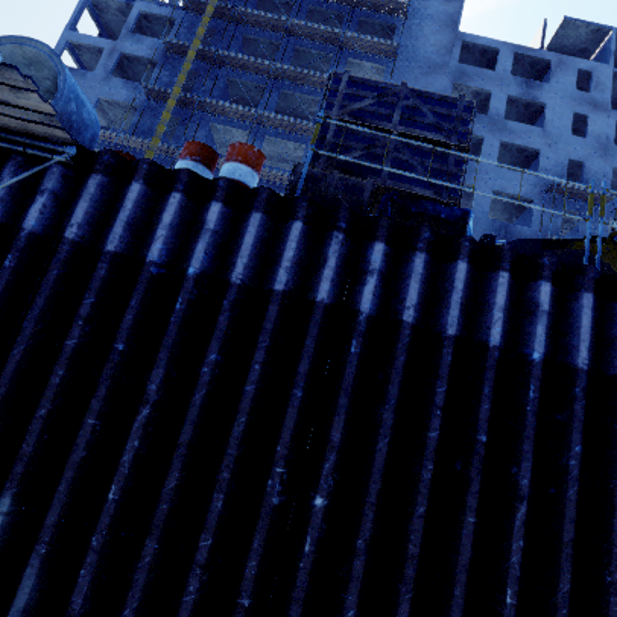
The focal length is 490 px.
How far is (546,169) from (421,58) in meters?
12.3

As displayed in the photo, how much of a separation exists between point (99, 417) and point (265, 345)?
184 cm

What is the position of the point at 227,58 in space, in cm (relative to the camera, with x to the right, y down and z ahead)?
(-564, -1757, 3343)

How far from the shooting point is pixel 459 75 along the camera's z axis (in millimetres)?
34359

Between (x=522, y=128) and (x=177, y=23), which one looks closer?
(x=522, y=128)

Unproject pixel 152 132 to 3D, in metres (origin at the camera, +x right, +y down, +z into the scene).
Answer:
(-10.58, -12.08, 33.19)

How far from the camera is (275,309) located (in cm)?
549

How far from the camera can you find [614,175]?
3405 centimetres

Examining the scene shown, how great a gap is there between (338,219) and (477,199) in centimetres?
2908

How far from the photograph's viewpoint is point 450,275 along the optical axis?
5622 mm

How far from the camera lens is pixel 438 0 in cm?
3611

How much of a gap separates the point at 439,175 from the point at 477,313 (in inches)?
96.2

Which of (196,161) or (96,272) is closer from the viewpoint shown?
(96,272)

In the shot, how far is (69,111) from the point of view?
7.04 meters

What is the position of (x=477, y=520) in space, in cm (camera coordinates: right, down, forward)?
(173, 213, 498)

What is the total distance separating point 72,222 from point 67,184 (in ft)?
1.91

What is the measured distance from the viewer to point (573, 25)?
36175 mm

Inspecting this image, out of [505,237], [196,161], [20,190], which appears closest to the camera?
[20,190]

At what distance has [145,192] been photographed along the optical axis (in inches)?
233

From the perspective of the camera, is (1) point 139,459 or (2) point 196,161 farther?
(2) point 196,161

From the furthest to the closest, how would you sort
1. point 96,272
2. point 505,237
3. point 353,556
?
point 505,237 → point 96,272 → point 353,556

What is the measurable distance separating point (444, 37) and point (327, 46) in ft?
29.4

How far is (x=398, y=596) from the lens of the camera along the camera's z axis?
15.7 feet
